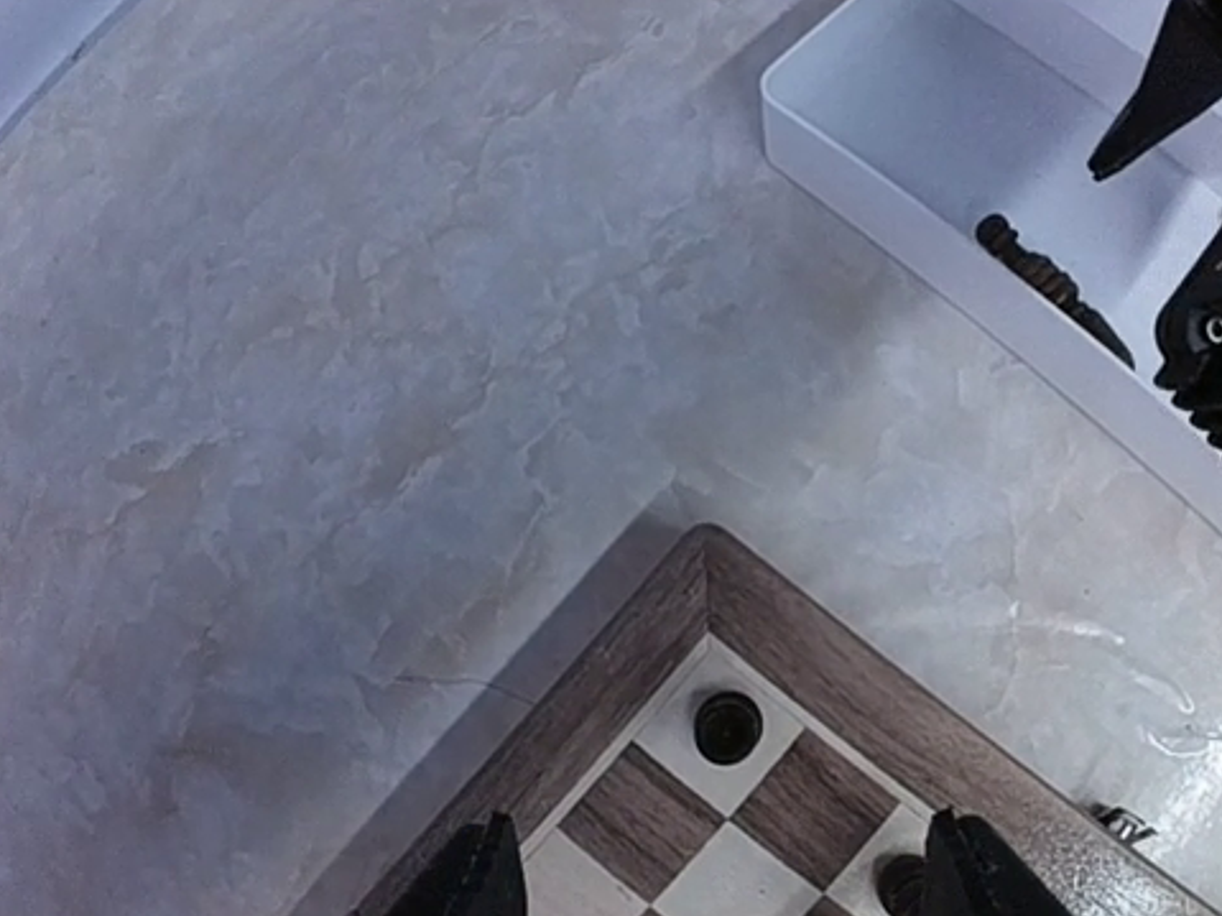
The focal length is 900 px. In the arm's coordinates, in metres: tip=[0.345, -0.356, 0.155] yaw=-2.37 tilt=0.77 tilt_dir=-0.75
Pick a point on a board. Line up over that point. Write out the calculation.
Board: pixel (577, 697)
Spot straight below the gripper: (743, 777)
Gap right in the image ≈ -0.041 m
Gap up in the image ≈ 0.021 m
Image right, in the arm's axes = (cos(yaw), sin(yaw)) = (cos(-2.37), sin(-2.37)) = (-0.717, -0.697)
Image up, in the arm's axes = (-sin(yaw), cos(yaw)) = (0.697, -0.717)
Move = gap right × image right + gap up × image up = -0.041 × (-0.717, -0.697) + 0.021 × (0.697, -0.717) = (0.044, 0.014) m
Target = tip + move = (0.345, -0.356) + (0.044, 0.014) = (0.389, -0.342) m
Length of the move = √(0.044² + 0.014²) = 0.046 m
Lined up to begin with (within 0.02 m)? 0.046 ≥ 0.02, so no
